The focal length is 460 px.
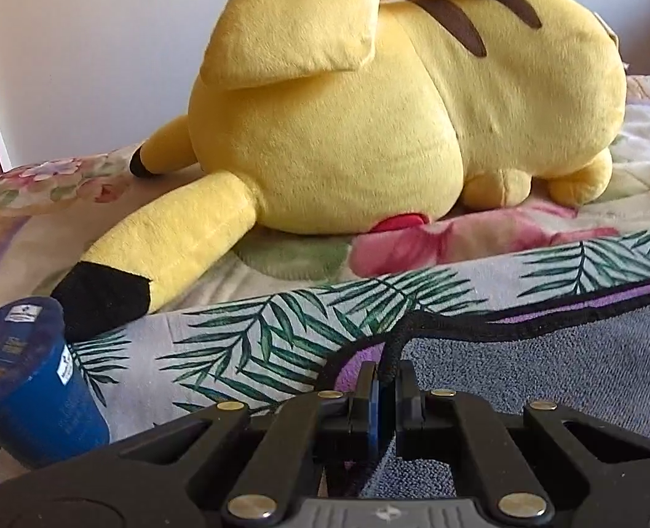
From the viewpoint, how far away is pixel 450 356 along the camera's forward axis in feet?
0.619

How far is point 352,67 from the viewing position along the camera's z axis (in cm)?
27.5

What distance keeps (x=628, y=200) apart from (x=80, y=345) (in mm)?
447

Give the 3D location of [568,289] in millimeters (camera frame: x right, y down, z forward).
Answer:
(136, 15, 231)

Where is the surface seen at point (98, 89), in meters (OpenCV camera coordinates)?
(-0.733, -0.540, 1.244)

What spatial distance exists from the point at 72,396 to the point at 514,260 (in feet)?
0.809

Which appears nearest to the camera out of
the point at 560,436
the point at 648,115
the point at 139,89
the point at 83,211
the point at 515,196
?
the point at 560,436

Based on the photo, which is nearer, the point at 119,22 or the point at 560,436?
the point at 560,436

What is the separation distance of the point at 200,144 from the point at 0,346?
0.214m

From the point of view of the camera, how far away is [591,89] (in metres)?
0.307

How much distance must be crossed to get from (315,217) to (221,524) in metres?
0.267

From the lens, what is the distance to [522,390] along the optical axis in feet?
0.555

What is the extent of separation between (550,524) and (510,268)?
22.0 cm

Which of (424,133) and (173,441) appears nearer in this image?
(173,441)

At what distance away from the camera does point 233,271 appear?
316 millimetres

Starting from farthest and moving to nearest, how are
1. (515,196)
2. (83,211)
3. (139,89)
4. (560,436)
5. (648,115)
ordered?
(139,89)
(648,115)
(83,211)
(515,196)
(560,436)

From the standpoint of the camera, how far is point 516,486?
0.060 m

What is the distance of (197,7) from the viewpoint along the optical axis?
114.1cm

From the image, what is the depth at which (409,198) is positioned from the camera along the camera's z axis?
32.4 centimetres

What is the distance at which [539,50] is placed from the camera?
30.3cm

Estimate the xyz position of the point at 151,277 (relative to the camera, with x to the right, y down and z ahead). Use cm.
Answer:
(-10.5, 0.8, 26.2)

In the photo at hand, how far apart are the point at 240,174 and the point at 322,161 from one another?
0.184 feet

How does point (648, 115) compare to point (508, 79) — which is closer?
point (508, 79)
